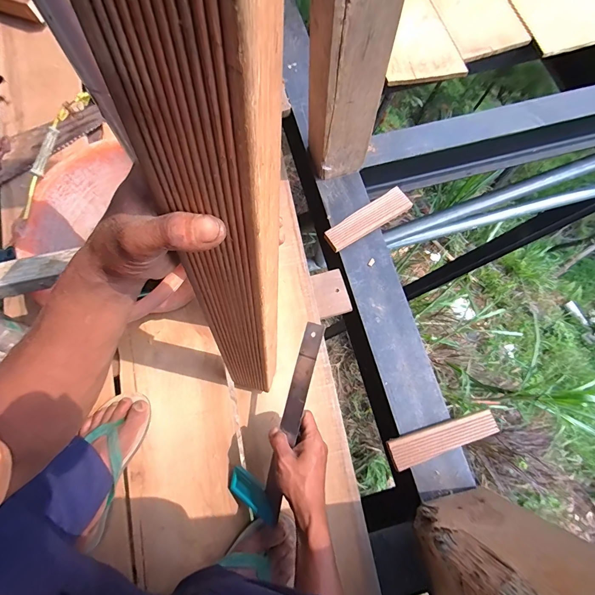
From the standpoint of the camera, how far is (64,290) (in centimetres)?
26.0

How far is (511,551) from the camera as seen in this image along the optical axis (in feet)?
1.215

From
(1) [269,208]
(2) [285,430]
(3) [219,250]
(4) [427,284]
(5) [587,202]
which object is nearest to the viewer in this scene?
(1) [269,208]

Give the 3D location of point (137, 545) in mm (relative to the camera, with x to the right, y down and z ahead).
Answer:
(-261, 403, 541)

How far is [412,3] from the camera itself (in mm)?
841

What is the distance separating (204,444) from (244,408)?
0.295 feet

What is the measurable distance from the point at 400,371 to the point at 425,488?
0.200m

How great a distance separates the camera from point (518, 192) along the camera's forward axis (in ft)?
3.766

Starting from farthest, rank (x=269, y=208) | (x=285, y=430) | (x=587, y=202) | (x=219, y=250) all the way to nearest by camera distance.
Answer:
1. (x=587, y=202)
2. (x=285, y=430)
3. (x=219, y=250)
4. (x=269, y=208)

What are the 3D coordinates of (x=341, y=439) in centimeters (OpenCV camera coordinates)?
(7.7, 24.8, 58.1)

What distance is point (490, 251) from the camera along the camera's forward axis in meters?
1.815

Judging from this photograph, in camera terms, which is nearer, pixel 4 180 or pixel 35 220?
pixel 35 220

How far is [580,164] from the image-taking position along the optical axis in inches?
43.20

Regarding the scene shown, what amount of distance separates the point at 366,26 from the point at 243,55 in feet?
1.433

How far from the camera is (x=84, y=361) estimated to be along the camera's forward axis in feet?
0.963

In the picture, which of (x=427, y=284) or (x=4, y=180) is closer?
(x=4, y=180)

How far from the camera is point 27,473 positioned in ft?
1.056

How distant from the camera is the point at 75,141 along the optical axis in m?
0.516

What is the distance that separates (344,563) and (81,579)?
0.361m

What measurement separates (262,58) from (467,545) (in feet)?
1.780

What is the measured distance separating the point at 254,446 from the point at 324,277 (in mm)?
341

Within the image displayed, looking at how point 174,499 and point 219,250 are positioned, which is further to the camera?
point 174,499

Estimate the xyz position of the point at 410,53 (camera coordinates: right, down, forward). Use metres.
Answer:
(0.272, -0.588, 0.804)
